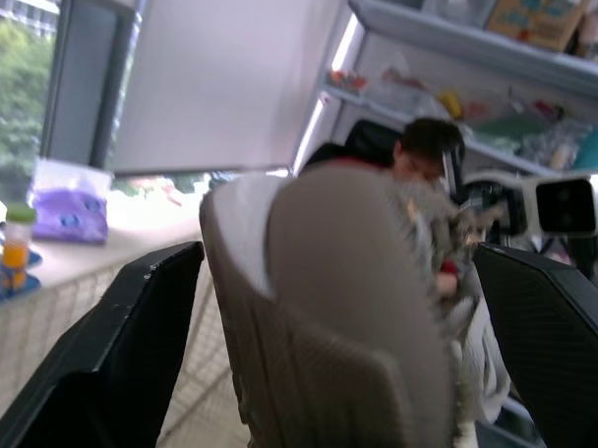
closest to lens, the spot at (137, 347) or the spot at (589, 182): spot at (137, 347)
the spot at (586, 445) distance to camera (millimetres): 62
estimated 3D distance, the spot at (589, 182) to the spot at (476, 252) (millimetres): 213
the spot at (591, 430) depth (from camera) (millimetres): 61
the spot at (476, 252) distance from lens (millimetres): 97
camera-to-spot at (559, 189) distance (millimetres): 260
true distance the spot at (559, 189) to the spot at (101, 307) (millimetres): 289
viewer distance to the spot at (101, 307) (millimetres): 67
